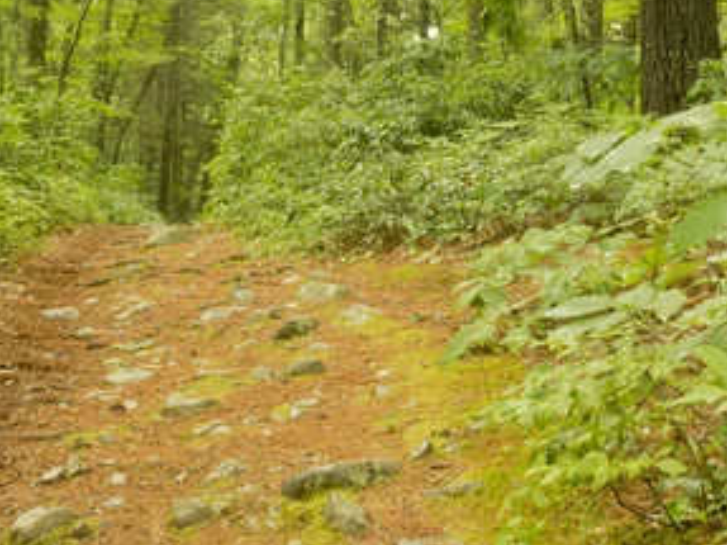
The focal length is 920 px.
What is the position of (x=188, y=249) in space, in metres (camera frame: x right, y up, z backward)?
(-2.03, 0.27, -10.66)

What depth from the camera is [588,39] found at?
9.72m

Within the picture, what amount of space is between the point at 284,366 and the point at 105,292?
3.30 m

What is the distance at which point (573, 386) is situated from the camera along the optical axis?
249 cm

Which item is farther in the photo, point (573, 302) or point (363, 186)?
point (363, 186)

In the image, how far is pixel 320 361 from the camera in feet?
18.5

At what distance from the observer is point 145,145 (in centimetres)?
3125

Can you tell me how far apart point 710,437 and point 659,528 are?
322mm

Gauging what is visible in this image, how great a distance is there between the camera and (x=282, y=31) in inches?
869

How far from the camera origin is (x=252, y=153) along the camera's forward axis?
526 inches

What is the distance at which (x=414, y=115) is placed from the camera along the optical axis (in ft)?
35.0

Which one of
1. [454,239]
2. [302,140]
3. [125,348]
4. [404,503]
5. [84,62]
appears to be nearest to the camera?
[404,503]

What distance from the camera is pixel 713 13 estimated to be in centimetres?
606

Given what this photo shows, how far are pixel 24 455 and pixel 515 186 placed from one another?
13.6 feet

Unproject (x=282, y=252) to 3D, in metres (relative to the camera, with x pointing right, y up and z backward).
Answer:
(-0.84, 0.22, -9.50)

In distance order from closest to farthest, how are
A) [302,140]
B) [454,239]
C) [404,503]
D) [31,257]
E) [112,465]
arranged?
[404,503] < [112,465] < [454,239] < [31,257] < [302,140]

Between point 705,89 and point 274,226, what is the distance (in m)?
5.67

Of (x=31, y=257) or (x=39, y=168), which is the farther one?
(x=39, y=168)

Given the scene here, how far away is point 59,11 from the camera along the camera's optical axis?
57.0ft

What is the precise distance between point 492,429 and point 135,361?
10.0 feet

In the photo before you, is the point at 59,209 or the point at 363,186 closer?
the point at 363,186

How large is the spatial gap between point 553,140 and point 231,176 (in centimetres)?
752

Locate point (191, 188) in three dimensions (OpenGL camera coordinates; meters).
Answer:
(-6.20, 3.02, -32.92)
